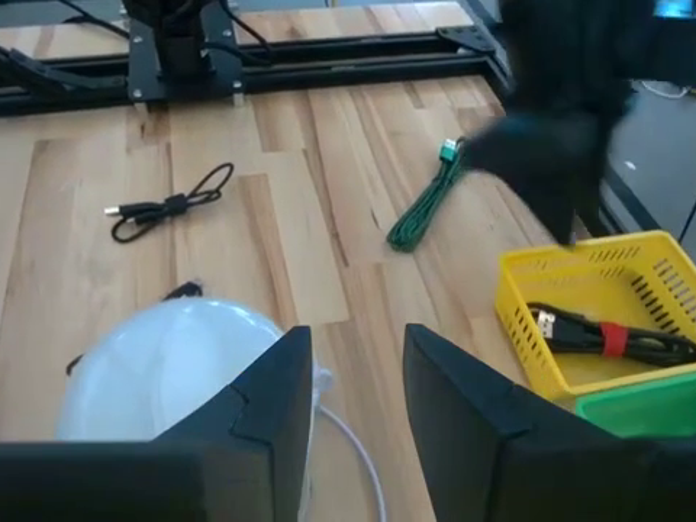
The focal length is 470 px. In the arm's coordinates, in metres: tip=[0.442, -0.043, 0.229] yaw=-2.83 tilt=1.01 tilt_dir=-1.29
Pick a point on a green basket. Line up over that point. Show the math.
Green basket: at (670, 406)
Where the gripper would land: (318, 517)
Error right in the picture ≈ 0.251 m
Error up in the picture ≈ 0.068 m
Picture right, in the arm's axes = (cos(yaw), sin(yaw)) = (cos(-2.83), sin(-2.83)) = (-0.952, -0.307)
Picture up, in the arm's axes = (-sin(yaw), cos(yaw)) = (0.307, -0.952)
Move = error right * picture right + error up * picture up = 0.251 * (-0.952, -0.307) + 0.068 * (0.307, -0.952) = (-0.218, -0.142) m
Target = tip + move = (0.442, -0.043) + (-0.218, -0.142) = (0.224, -0.185) m
Length of the move = sqrt((-0.218)^2 + (-0.142)^2) = 0.260 m
Lined up already (within 0.02 m)? 0.260 >= 0.02, so no
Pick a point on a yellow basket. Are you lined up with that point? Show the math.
Yellow basket: at (625, 280)
Where the gripper would land: (318, 517)
Error right in the picture ≈ 0.267 m
Error up in the picture ≈ 0.182 m
Picture right, in the arm's axes = (cos(yaw), sin(yaw)) = (cos(-2.83), sin(-2.83)) = (-0.952, -0.307)
Picture up, in the arm's axes = (-sin(yaw), cos(yaw)) = (0.307, -0.952)
Move = error right * picture right + error up * picture up = 0.267 * (-0.952, -0.307) + 0.182 * (0.307, -0.952) = (-0.198, -0.255) m
Target = tip + move = (0.442, -0.043) + (-0.198, -0.255) = (0.244, -0.298) m
Length of the move = sqrt((-0.198)^2 + (-0.255)^2) = 0.323 m
Lined up (within 0.02 m)? 0.323 >= 0.02, so no
